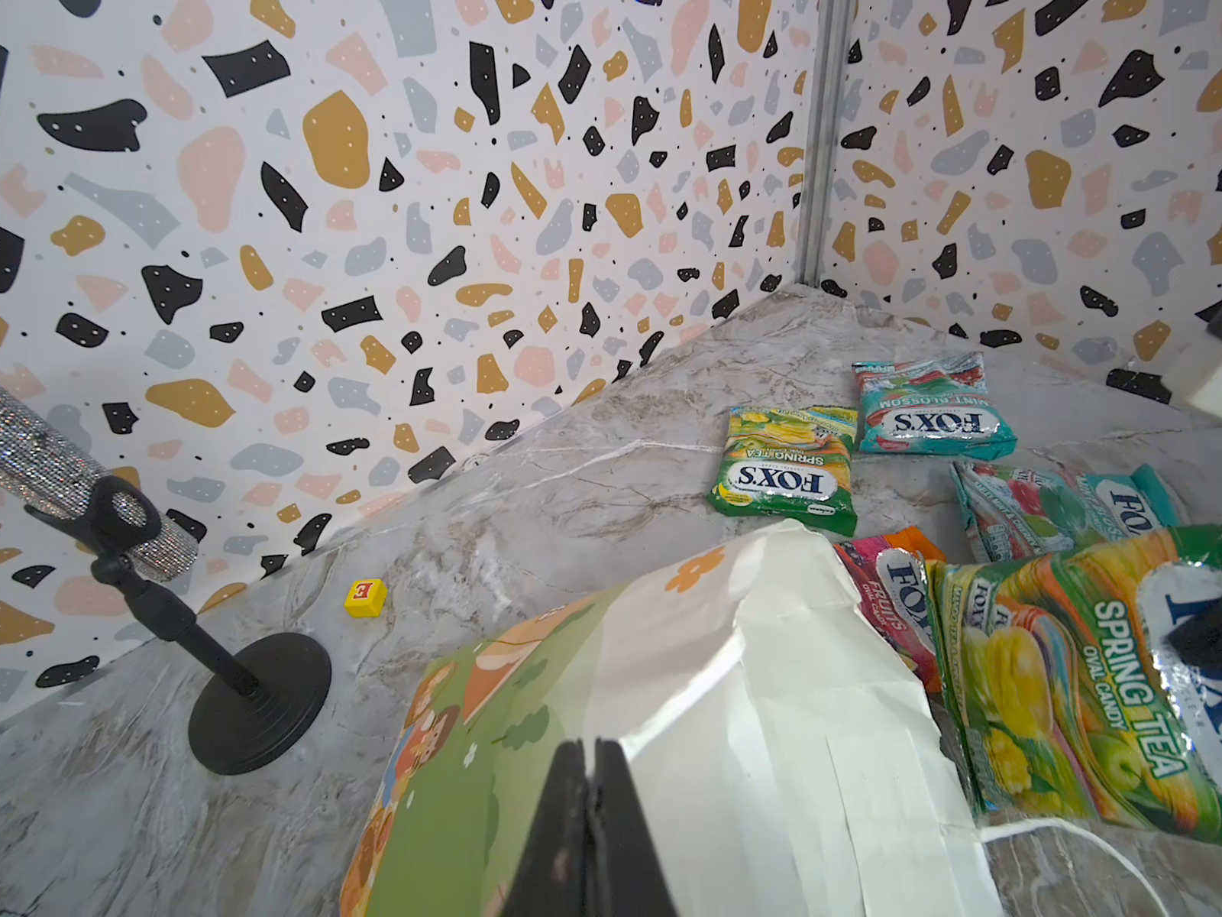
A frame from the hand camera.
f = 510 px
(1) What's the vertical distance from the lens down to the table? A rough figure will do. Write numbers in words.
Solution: Thirty-nine centimetres
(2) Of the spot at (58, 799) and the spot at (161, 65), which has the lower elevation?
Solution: The spot at (58, 799)
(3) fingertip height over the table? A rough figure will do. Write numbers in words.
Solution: Twenty-nine centimetres
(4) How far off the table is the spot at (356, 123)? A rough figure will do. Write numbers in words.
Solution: Thirty-three centimetres
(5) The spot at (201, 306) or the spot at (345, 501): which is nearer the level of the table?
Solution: The spot at (345, 501)
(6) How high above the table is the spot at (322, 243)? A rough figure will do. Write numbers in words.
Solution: Twenty-six centimetres
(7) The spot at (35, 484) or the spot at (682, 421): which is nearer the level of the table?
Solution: The spot at (682, 421)
